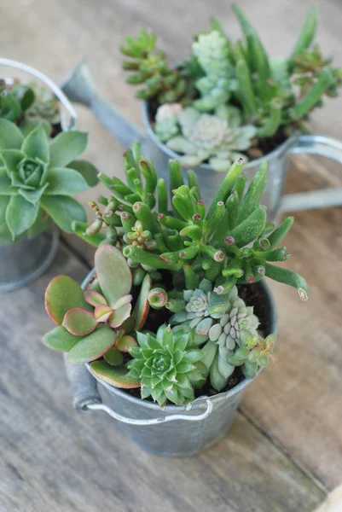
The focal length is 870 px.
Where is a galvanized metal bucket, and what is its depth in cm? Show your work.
Pixel: (167, 419)
Opposite edges: (77, 409), (240, 398)
Size in pixels = √((240 − 77)² + (409 − 398)²) = 163 px
Actual size ≈ 10.0 cm
Depth = focal length × actual size ÷ size in pixels = 870 × 10.0 ÷ 163 = 53.4 cm
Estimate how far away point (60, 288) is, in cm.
51.0
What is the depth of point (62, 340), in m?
0.502
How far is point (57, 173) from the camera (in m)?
0.567
